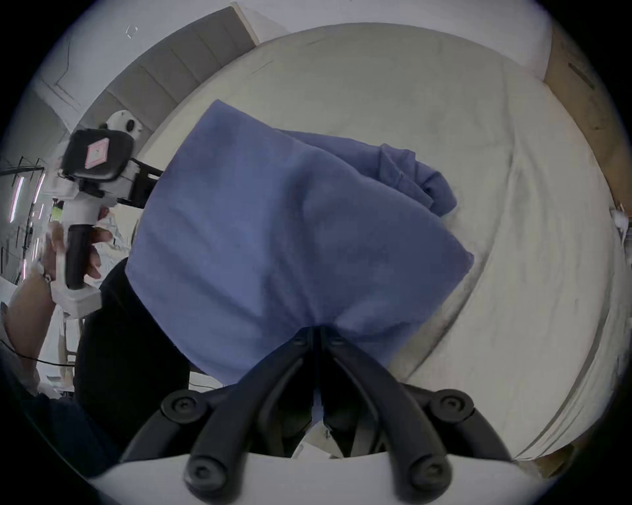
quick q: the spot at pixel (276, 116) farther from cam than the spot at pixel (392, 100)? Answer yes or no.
Yes
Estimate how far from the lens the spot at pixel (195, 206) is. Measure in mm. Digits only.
118
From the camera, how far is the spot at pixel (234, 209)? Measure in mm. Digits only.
114
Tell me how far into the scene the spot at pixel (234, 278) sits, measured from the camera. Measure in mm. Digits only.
111
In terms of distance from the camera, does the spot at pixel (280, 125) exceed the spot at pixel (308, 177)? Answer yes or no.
Yes
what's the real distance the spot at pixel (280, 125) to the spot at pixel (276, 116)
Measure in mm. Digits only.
24
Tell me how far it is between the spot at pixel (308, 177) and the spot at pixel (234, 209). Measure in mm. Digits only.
53
